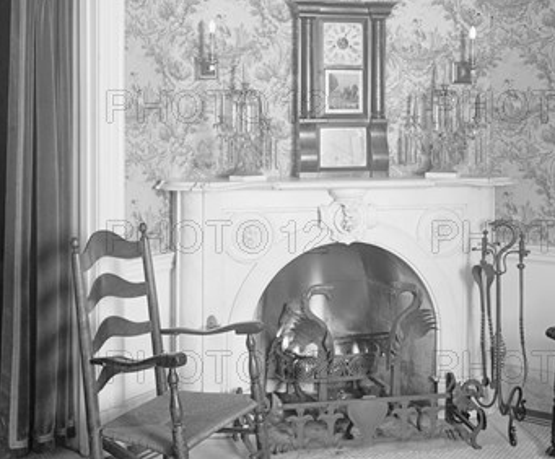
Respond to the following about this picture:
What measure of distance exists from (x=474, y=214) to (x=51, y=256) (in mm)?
2131

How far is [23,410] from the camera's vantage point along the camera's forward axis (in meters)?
3.76

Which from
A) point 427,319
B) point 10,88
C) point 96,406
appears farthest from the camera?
point 427,319

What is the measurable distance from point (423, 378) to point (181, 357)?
2043 mm

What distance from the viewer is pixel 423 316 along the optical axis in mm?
4503

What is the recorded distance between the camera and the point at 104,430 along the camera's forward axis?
3.12m

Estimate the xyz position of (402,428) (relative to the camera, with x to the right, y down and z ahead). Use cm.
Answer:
(58, 93, 405)

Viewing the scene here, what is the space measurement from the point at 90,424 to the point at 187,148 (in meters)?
1.52

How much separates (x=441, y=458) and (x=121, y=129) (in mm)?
2031

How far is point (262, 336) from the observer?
14.7 feet

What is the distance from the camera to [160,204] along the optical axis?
411cm

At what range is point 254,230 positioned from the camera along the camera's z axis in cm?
416

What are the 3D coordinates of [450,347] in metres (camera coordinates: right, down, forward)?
(0.89, 0.61, 4.48)

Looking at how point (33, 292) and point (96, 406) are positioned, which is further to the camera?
point (33, 292)

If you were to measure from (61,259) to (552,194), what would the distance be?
2.55 meters

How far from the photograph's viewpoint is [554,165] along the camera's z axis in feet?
15.0

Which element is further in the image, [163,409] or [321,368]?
[321,368]

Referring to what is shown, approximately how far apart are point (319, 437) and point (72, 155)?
1.70m

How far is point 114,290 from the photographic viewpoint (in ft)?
11.4

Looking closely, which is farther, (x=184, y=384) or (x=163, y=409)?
(x=184, y=384)

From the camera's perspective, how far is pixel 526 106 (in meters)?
4.62

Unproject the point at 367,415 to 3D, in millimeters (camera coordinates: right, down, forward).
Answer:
(409, 852, 3981)

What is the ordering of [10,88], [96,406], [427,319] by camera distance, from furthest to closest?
[427,319], [10,88], [96,406]
